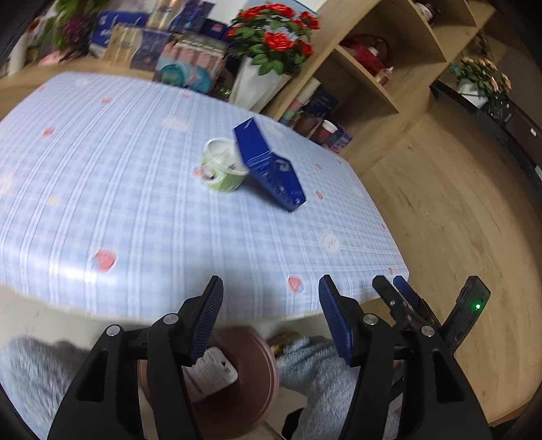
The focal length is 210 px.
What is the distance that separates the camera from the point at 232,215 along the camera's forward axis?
1.016 feet

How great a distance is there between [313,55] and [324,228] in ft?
1.844

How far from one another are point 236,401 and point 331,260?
398 mm

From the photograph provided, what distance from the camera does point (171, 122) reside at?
361 mm

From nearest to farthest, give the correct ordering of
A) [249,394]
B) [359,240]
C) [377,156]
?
1. [249,394]
2. [359,240]
3. [377,156]

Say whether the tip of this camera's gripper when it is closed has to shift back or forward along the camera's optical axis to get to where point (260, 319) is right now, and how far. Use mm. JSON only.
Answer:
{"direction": "forward", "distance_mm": 123}

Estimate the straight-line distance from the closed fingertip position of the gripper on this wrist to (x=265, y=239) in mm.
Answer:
189

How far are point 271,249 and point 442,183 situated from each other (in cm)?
74.2

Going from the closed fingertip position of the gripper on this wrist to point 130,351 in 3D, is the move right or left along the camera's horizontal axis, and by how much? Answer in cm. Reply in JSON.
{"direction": "left", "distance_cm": 5.7}

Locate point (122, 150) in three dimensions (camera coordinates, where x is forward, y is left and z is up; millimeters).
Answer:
(256, 235, 119)

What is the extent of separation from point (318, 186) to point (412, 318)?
0.420 metres

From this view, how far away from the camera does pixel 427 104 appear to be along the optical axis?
0.598 meters

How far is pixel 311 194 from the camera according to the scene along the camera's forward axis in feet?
1.580

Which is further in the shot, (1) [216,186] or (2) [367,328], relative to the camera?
(1) [216,186]

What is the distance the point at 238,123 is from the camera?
50.8cm

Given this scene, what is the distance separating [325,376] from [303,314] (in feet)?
0.603

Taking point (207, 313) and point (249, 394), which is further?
point (249, 394)

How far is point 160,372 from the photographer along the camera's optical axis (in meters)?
0.047

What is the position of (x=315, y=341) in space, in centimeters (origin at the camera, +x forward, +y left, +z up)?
(50.0, -12.6, -32.0)

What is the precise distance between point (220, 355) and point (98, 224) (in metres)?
0.440

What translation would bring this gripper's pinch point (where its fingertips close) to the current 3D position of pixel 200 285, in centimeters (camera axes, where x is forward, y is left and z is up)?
(9.2, 7.8, -3.4)

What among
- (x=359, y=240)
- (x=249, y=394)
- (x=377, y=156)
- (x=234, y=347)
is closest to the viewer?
(x=249, y=394)

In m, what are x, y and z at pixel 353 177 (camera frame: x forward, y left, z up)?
(0.766, -0.331, 0.187)

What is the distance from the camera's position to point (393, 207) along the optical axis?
77.3 cm

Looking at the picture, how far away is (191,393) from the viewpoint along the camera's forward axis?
349 mm

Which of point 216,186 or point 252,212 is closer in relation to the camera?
point 216,186

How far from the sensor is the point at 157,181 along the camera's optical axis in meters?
0.267
